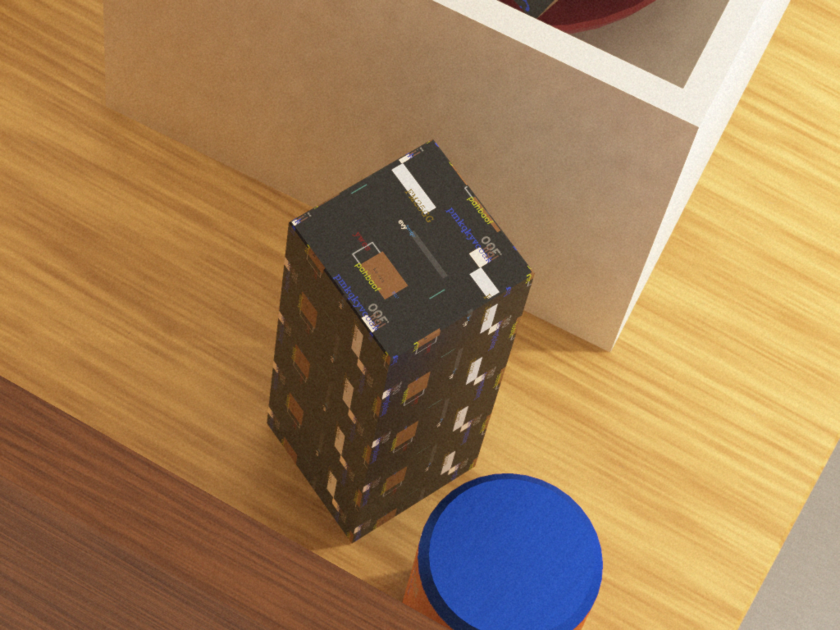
<question>How far is the box at [393, 337] from where the picture was taken, in cm? No need to be exact.</question>
<answer>102 centimetres</answer>
<question>How far is pixel [603, 111] from where the picture was taken, in cm? No need to be exact.</question>
<answer>107 centimetres</answer>
<question>How far is pixel [528, 311] from where the picture was taken, in cm? No need to be exact.</question>
<answer>125 centimetres</answer>
<question>How far is pixel [559, 388] from where the picture was taken, in cm? No need to be exact.</question>
<answer>124 centimetres</answer>
